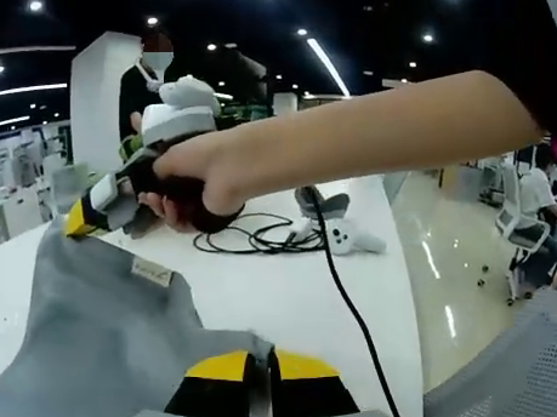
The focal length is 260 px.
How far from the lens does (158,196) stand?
0.622 feet

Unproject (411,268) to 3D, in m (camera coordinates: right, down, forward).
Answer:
(1.261, 0.535, 2.142)

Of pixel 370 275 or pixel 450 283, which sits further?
pixel 450 283

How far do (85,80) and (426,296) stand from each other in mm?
4631

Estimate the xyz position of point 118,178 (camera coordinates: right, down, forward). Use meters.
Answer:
(-0.134, -0.028, 0.186)

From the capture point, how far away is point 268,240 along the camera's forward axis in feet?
1.940

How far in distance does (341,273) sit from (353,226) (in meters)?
0.129

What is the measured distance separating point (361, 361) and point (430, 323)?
163.9 centimetres

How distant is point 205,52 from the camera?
12.663 feet

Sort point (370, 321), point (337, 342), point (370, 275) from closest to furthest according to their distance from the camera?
1. point (337, 342)
2. point (370, 321)
3. point (370, 275)

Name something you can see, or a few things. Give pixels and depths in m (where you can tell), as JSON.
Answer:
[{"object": "white table", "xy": [256, 280], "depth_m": 0.430}, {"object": "black cable", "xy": [348, 303]}, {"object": "white controller", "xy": [344, 236], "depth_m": 0.527}, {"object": "small sewn label", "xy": [153, 270]}, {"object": "grey towel", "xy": [75, 353]}]

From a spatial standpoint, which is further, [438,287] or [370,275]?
[438,287]

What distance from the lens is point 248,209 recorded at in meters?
0.836

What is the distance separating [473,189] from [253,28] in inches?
211.49

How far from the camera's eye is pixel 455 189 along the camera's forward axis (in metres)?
4.698

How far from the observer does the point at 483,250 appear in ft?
7.775

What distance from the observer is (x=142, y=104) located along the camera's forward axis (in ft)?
4.302

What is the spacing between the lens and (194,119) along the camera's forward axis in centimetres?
20.2
